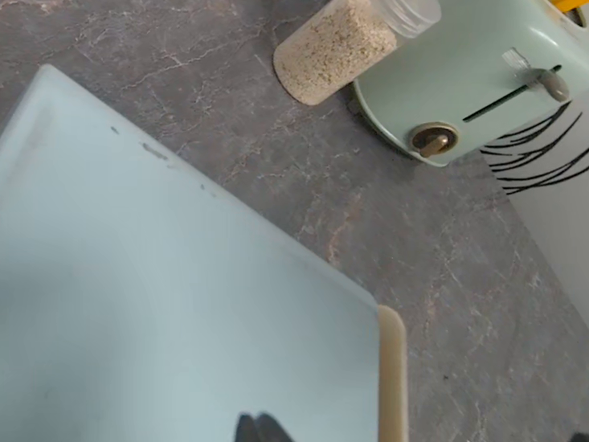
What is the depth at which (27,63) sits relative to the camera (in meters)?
0.314

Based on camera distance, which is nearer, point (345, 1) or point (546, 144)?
point (345, 1)

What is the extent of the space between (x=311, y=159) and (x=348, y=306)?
0.323 m

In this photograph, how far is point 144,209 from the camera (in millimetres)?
140

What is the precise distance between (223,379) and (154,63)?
0.311 m

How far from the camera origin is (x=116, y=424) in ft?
0.381

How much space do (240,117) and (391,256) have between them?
17.5 cm

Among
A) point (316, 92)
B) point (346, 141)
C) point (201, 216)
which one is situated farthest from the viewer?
point (346, 141)

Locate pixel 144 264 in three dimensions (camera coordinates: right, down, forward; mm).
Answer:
(-37, 11, 134)

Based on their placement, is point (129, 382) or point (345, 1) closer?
point (129, 382)

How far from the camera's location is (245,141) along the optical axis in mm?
446

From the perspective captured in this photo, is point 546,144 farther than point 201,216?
Yes

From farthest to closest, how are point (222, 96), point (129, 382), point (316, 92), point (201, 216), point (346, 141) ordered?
point (346, 141) → point (316, 92) → point (222, 96) → point (201, 216) → point (129, 382)

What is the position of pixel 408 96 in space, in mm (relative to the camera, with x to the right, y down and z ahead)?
(94, -106, 531)

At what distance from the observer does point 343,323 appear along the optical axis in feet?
0.595

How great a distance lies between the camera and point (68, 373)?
0.364 ft

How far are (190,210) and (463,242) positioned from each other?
0.509 meters

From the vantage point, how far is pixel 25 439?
0.100 meters

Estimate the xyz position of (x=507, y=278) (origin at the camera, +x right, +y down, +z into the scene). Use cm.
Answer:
(19.6, 4.7, 65.8)

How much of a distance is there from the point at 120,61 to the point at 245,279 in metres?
0.273

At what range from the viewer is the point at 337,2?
1.533 ft

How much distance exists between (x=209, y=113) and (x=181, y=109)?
0.091 feet

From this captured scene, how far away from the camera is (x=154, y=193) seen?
14.4 cm
